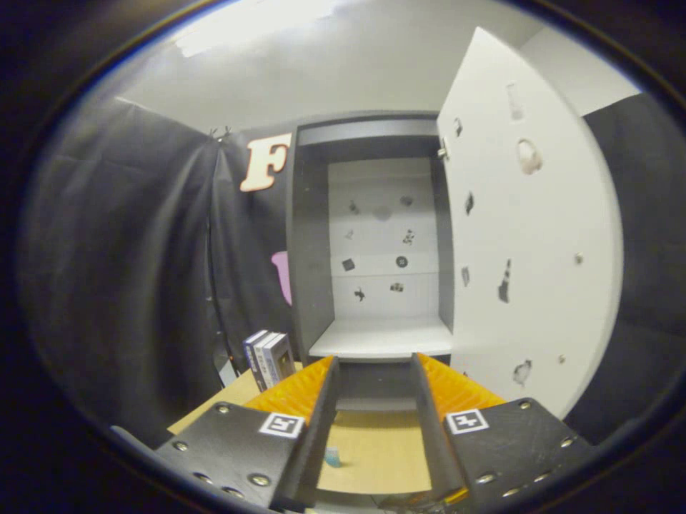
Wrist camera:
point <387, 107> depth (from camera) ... 92.1 cm
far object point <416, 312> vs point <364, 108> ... point <364, 108>
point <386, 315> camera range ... 74.1 cm
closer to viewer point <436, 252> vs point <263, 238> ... point <436, 252>
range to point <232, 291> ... 99.4 cm
